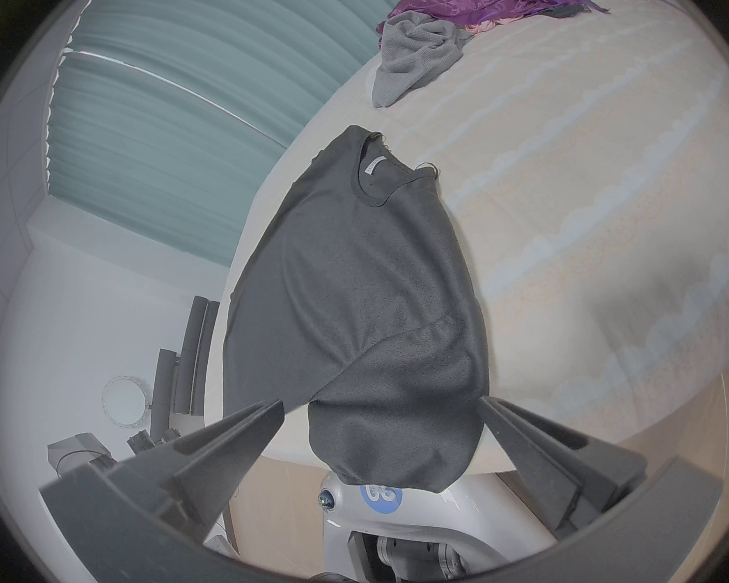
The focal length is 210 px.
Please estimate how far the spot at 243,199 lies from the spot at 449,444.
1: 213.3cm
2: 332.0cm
1
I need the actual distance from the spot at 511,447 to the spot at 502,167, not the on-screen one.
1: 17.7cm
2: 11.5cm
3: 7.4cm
1
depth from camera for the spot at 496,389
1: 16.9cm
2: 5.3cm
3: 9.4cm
3
